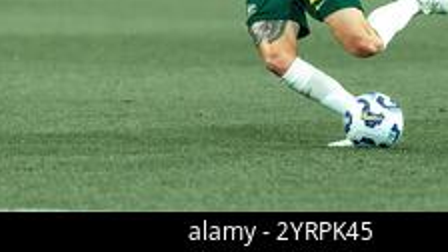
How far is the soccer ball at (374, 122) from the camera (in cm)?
1271.1
